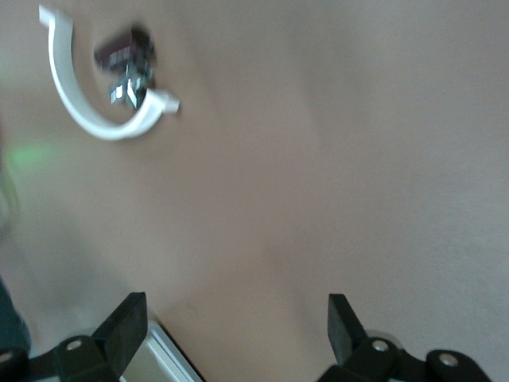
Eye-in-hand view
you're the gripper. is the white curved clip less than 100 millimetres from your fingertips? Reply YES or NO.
NO.
